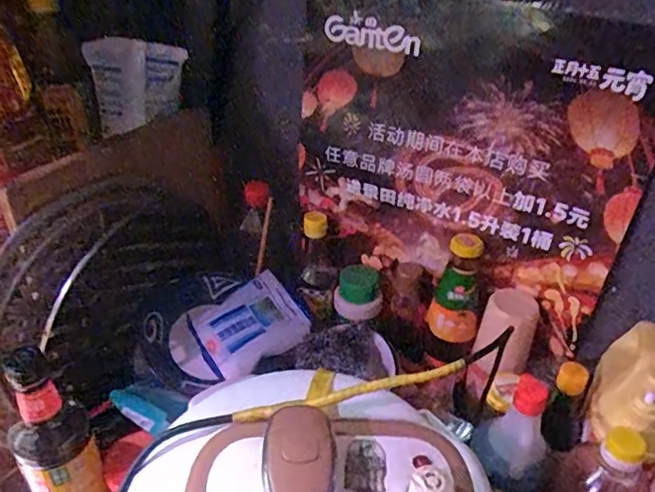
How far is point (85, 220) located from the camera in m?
0.590

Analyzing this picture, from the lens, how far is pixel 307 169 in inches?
28.50

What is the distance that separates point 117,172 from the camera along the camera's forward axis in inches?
24.12

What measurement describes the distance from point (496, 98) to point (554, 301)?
256 millimetres

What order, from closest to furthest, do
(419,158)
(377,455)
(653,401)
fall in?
1. (377,455)
2. (653,401)
3. (419,158)

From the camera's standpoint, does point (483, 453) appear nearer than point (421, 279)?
Yes

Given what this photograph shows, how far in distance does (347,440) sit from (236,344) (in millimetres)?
302

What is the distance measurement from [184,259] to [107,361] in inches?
6.54

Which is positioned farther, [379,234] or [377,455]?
[379,234]

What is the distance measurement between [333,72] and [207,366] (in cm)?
39.0

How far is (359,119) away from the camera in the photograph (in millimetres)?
664

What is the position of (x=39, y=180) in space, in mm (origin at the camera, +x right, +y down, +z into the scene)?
(-287, -66, 558)

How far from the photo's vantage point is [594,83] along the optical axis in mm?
526

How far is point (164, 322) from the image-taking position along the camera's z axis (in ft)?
2.439

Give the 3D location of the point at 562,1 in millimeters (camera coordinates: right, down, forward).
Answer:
(210, -218, 496)

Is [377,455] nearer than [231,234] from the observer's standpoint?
Yes

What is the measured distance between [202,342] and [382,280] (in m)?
0.254

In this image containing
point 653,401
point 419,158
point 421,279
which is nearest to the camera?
point 653,401

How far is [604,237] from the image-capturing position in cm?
59.5

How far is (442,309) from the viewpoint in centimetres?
68.4

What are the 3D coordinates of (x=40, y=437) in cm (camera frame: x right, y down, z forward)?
(-27.2, 18.1, 52.8)

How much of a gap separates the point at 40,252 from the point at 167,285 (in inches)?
8.04

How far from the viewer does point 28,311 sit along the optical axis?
1.931 ft
